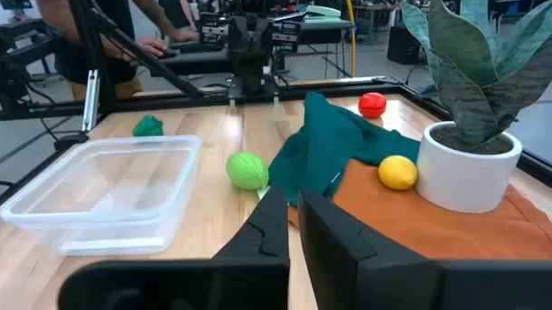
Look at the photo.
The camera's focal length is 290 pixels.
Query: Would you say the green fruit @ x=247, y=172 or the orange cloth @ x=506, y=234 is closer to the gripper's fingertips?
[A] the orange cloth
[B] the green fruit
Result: [B] the green fruit
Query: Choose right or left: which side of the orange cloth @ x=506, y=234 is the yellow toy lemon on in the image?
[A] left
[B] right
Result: [A] left
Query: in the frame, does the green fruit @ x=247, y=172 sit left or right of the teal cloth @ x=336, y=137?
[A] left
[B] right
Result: [A] left
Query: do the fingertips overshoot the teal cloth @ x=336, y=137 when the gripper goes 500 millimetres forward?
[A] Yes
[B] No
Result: [A] Yes
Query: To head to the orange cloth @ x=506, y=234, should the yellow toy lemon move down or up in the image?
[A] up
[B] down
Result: [B] down
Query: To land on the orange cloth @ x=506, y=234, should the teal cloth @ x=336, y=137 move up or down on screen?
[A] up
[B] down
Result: [B] down
